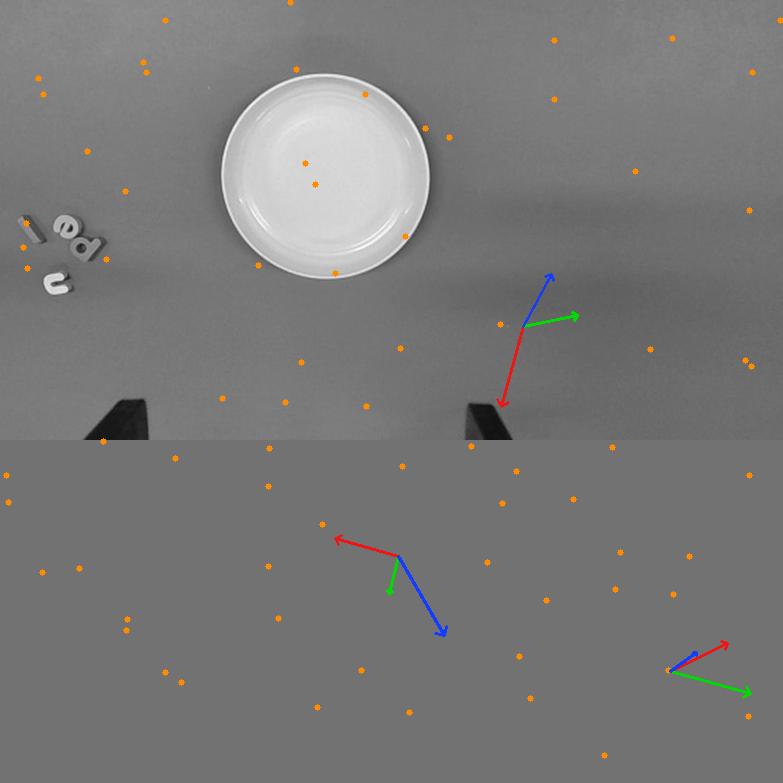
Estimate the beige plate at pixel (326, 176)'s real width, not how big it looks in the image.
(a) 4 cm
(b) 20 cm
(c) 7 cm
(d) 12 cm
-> b
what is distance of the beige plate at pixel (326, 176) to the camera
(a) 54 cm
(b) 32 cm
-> a
